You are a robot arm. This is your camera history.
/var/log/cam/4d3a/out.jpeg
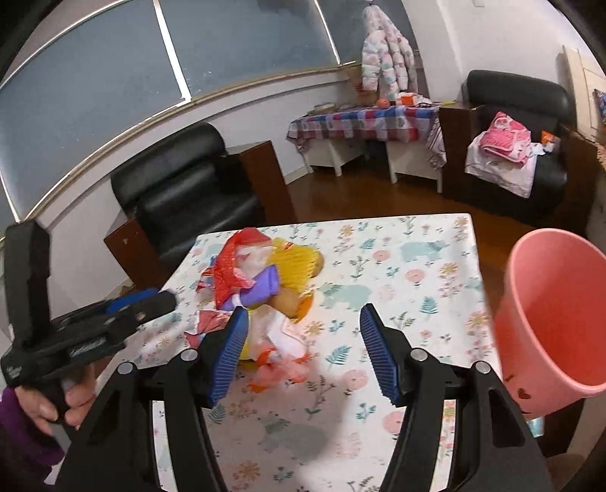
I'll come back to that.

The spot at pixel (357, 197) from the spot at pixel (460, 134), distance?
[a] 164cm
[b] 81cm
b
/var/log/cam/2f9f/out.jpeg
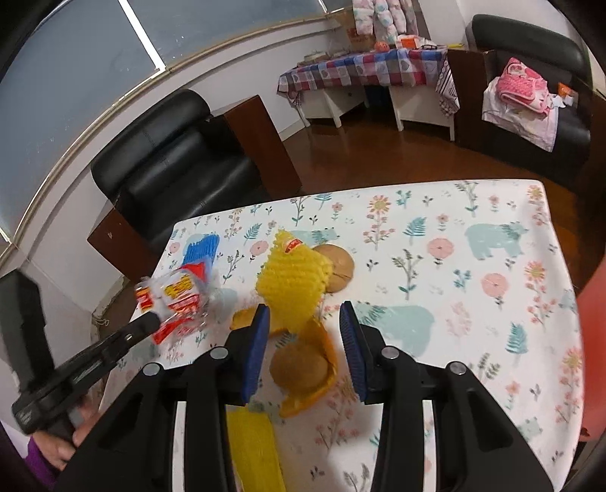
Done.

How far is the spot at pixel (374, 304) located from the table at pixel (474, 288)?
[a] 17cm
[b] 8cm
b
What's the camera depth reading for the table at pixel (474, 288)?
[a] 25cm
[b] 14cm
b
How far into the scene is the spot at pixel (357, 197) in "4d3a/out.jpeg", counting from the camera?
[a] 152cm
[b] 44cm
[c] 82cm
a
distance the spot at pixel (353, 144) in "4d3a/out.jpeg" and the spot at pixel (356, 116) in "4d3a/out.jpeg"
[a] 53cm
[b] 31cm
a
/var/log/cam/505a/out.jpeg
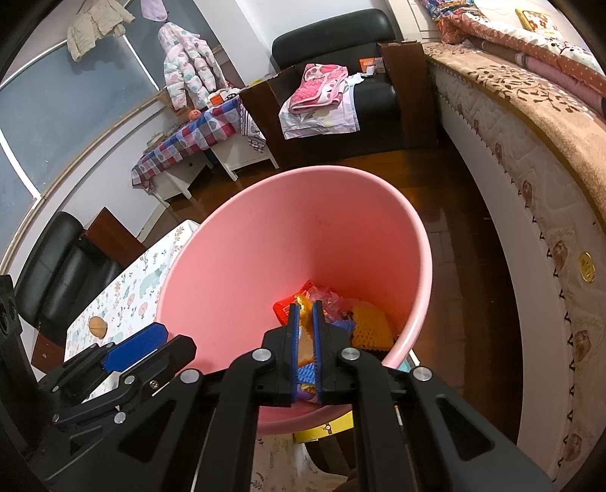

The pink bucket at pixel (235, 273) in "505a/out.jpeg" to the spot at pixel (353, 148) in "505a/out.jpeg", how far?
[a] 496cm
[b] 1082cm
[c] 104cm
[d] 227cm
c
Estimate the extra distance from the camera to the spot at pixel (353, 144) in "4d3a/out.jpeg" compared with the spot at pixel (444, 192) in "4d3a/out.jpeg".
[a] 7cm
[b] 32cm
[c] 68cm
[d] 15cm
c
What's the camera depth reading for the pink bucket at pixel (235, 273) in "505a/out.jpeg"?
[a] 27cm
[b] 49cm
a
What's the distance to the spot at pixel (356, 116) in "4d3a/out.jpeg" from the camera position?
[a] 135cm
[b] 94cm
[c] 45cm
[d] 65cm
a
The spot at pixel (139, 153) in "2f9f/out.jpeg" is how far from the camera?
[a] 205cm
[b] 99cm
b
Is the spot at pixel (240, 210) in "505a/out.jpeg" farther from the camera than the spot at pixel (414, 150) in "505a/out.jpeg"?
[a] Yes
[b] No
b
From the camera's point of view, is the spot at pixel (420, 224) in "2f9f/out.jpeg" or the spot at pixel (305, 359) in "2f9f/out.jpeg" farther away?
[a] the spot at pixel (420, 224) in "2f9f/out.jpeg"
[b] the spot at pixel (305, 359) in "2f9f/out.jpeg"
a
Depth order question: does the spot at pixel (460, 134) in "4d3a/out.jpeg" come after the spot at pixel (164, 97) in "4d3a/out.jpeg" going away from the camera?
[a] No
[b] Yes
a
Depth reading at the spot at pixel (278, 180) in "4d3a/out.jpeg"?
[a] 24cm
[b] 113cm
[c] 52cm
b
